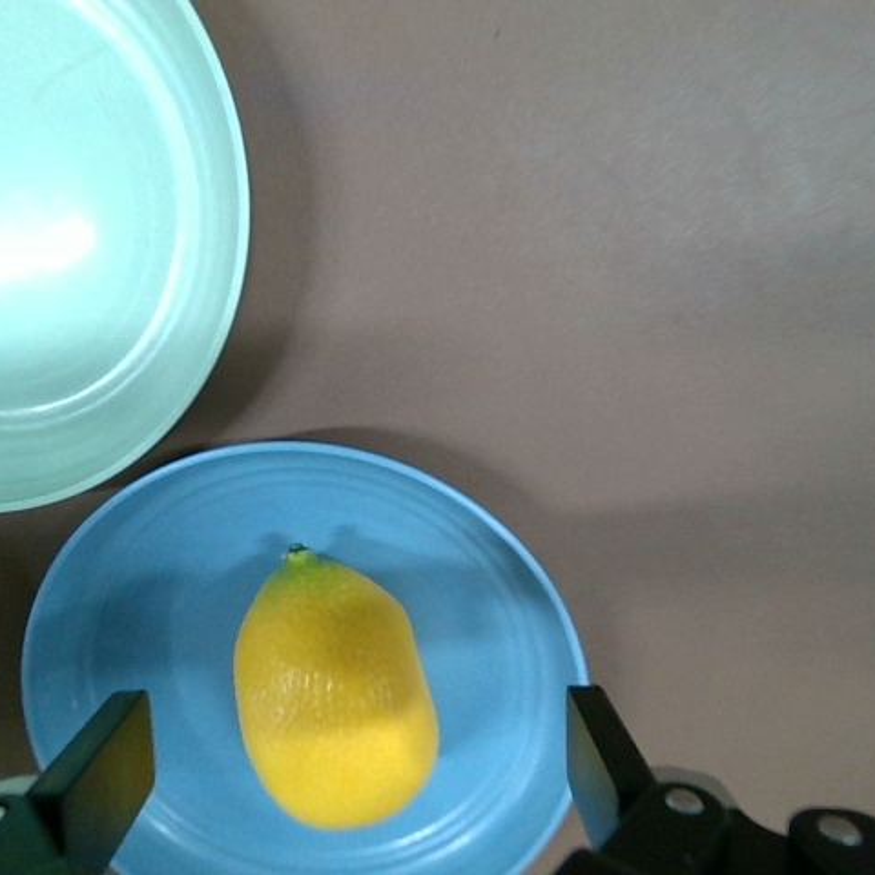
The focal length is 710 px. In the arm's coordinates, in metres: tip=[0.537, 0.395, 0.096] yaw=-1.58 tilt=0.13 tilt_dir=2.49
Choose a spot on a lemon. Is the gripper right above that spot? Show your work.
Lemon: at (336, 710)
Spot straight below the gripper: (385, 590)
Offset right in the picture ≈ -0.012 m
Offset up in the picture ≈ -0.023 m
Picture right, in the arm's axes = (cos(yaw), sin(yaw)) = (cos(-1.58), sin(-1.58)) = (-0.009, -1.000)
Picture up, in the arm's axes = (-sin(yaw), cos(yaw)) = (1.000, -0.009)
Move = offset right * picture right + offset up * picture up = -0.012 * (-0.009, -1.000) + (-0.023) * (1.000, -0.009) = (-0.023, 0.012) m
Goal = tip + move = (0.537, 0.395) + (-0.023, 0.012) = (0.514, 0.407) m
Length of the move = sqrt((-0.023)^2 + 0.012^2) = 0.026 m
Lined up (within 0.02 m)? 0.026 >= 0.02, so no
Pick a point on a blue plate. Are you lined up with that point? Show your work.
Blue plate: at (144, 597)
Spot straight below the gripper: (385, 590)
Offset right in the picture ≈ -0.090 m
Offset up in the picture ≈ -0.015 m
Picture right, in the arm's axes = (cos(yaw), sin(yaw)) = (cos(-1.58), sin(-1.58)) = (-0.009, -1.000)
Picture up, in the arm's axes = (-sin(yaw), cos(yaw)) = (1.000, -0.009)
Move = offset right * picture right + offset up * picture up = -0.090 * (-0.009, -1.000) + (-0.015) * (1.000, -0.009) = (-0.014, 0.090) m
Goal = tip + move = (0.537, 0.395) + (-0.014, 0.090) = (0.523, 0.485) m
Length of the move = sqrt((-0.014)^2 + 0.090^2) = 0.091 m
Lined up (within 0.02 m)? 0.091 >= 0.02, so no
